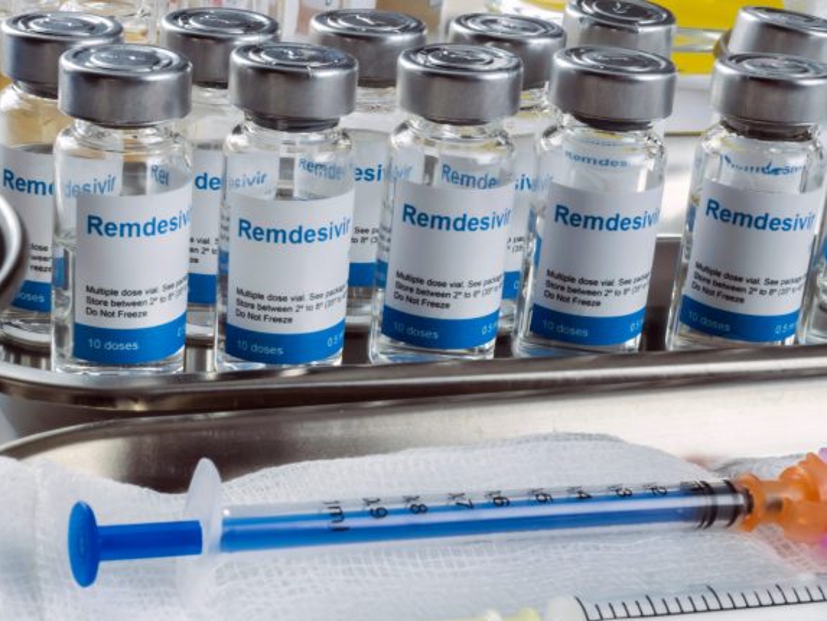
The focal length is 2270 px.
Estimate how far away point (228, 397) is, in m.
0.365
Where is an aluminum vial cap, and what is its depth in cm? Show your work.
Location: (126, 85)
Opposite edges: (61, 83), (191, 87)
Apparent size = √((191 - 61)² + (87 - 83)²) = 130 px
True size ≈ 2.0 cm
Distance from the camera = focal length · true size / apparent size = 2270 · 2.0 / 130 = 34.9 cm
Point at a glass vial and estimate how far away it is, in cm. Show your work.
Location: (208, 135)
Opposite edges: (199, 334), (214, 7)
Apparent size = √((214 - 199)² + (334 - 7)²) = 327 px
True size ≈ 5.6 cm
Distance from the camera = focal length · true size / apparent size = 2270 · 5.6 / 327 = 38.9 cm
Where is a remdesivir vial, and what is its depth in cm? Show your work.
Location: (33, 148)
Opposite edges: (19, 338), (45, 15)
Apparent size = √((45 - 19)² + (338 - 15)²) = 324 px
True size ≈ 5.4 cm
Distance from the camera = focal length · true size / apparent size = 2270 · 5.4 / 324 = 37.8 cm
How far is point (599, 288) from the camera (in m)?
0.381
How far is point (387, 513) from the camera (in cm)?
32.4
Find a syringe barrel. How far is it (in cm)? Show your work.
Location: (481, 514)
Opposite edges: (225, 527), (749, 501)
Apparent size = √((749 - 225)² + (527 - 501)²) = 525 px
True size ≈ 7.6 cm
Distance from the camera = focal length · true size / apparent size = 2270 · 7.6 / 525 = 32.9 cm
